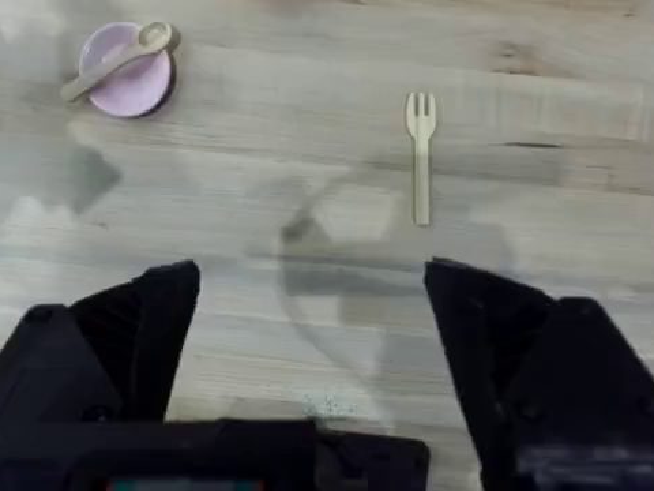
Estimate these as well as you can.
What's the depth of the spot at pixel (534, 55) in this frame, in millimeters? 427 mm.
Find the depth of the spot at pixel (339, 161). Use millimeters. 438 mm.
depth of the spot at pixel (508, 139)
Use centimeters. 43.6 cm.
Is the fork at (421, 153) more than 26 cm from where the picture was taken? Yes.
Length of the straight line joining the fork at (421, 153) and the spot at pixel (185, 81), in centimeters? 21.5 cm.
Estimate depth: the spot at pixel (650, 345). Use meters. 0.457 m.
